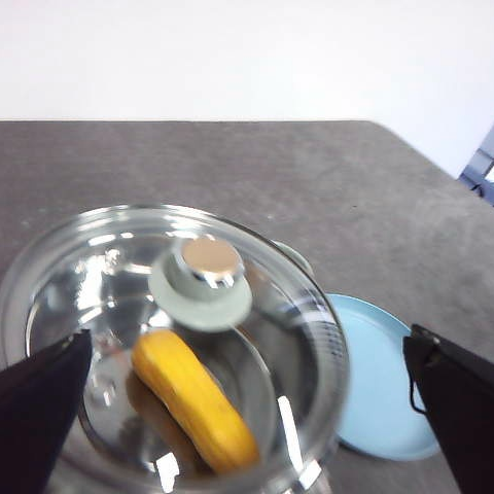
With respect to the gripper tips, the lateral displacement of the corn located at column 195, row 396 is 42 mm left.
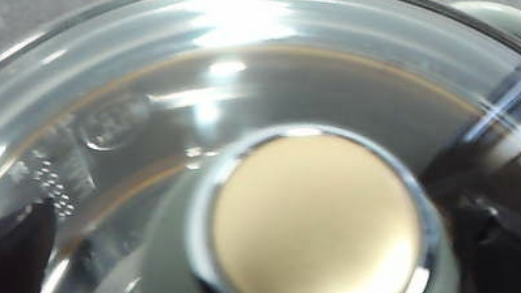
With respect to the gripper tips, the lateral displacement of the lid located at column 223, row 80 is 12 mm left.
